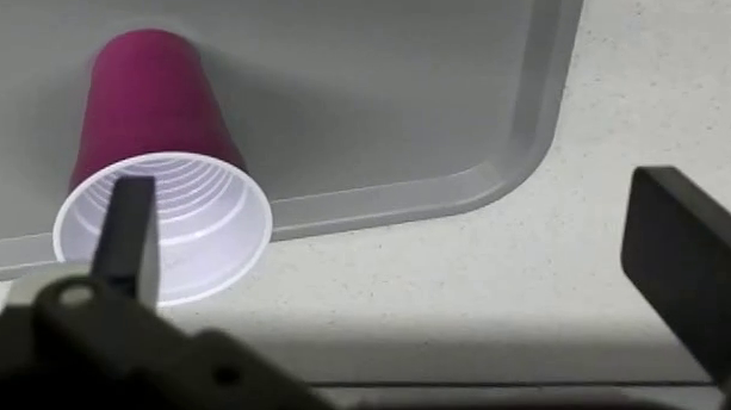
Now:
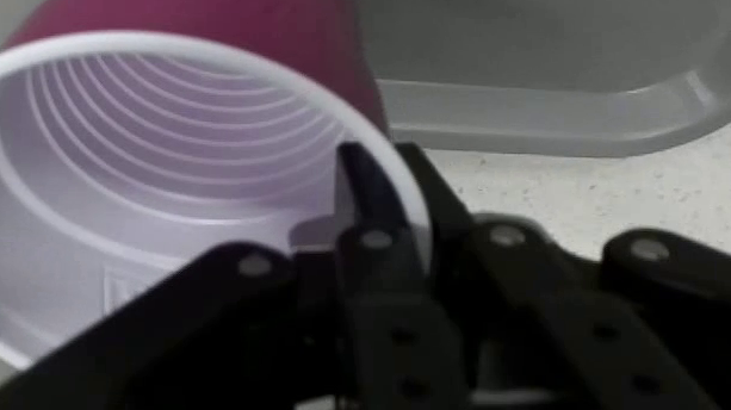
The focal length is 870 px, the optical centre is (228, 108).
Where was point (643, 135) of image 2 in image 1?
[476, 197]
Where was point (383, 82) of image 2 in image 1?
[313, 196]
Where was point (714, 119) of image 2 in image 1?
[519, 176]
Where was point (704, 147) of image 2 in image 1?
[522, 191]
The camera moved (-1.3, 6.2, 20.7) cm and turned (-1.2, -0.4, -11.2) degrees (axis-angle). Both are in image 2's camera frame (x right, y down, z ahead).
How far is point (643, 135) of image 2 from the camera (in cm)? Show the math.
Match in image 1: (476, 197)
Lens distortion: small
With the camera's turn undone = (476, 197) rotated by (1.2, 0.4, 11.2) degrees = (462, 226)
Disparity in x = 462 - 643 = -181 px
Pixels from centre = 462 - 228 = 234 px
Depth = (focal length * move right - pixels from centre * move ahead) / disparity = (870 * (-1.3) - 234 * 20.7) / (-181) = (-1131 - 4843.8) / (-181) = -5974.8 / (-181) = 33.0 cm
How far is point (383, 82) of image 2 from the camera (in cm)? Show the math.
Match in image 1: (313, 196)
Lens distortion: small
With the camera's turn undone = (313, 196) rotated by (1.2, 0.4, 11.2) degrees = (302, 193)
Disparity in y = 193 - 82 = 111 px
Pixels from centre = 193 - 108 = 85 px
Depth = (focal length * move down - pixels from centre * move ahead) / disparity = (870 * 6.2 - 85 * 20.7) / 111 = (5394 - 1759.5) / 111 = 3634.5 / 111 = 32.7 cm
